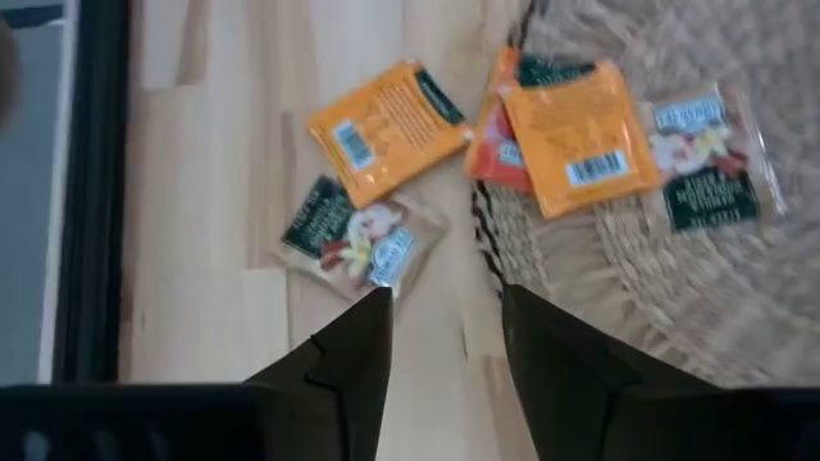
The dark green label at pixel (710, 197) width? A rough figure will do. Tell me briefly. Looks like 3 cm.
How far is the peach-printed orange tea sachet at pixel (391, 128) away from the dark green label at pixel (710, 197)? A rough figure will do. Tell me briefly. Roughly 17 cm in a straight line.
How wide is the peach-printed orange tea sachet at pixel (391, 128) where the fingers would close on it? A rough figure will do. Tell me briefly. I'd put it at 7 cm.
